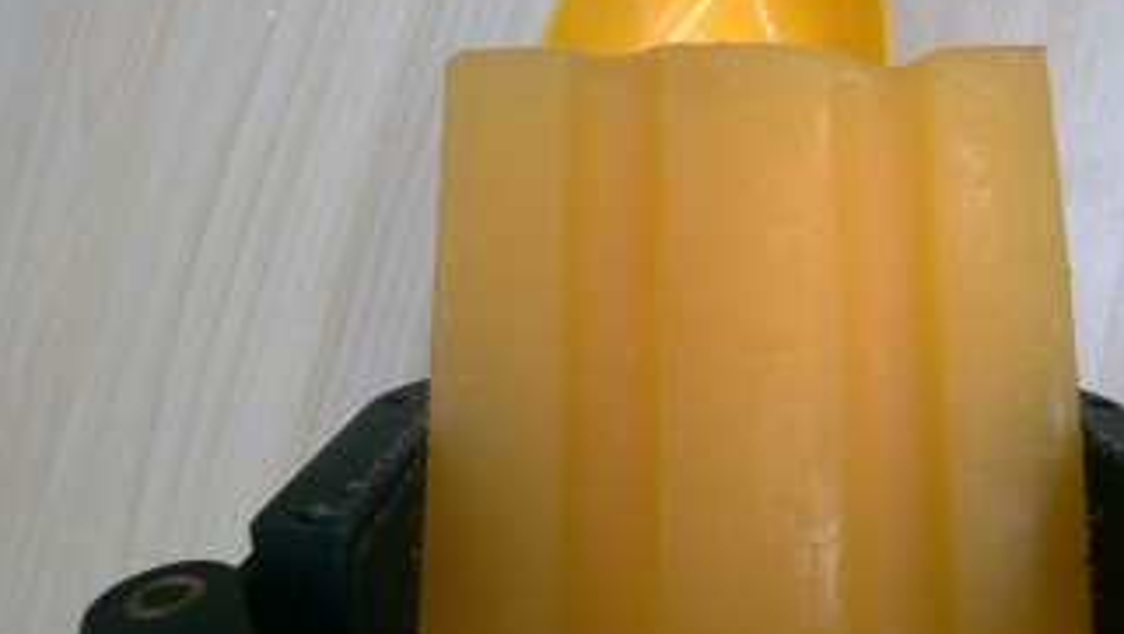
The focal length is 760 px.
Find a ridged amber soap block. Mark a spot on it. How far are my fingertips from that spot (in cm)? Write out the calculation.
Where the fingertips would meet: pixel (733, 425), depth ≈ 11.4 cm
Ridged amber soap block: pixel (754, 590), depth ≈ 7.4 cm
Ahead = object depth - fingertip depth = 7.4 - 11.4 = -4.0 cm
Right of the fingertips ≈ -0.1 cm
Down from the fingertips ≈ 1.3 cm
Distance = √(ahead² + right² + down²) = √((-4.0)² + (-0.1)² + 1.3²) = 4.2 cm
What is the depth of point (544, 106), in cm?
8.2
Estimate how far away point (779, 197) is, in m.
0.077
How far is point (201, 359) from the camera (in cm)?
23.2
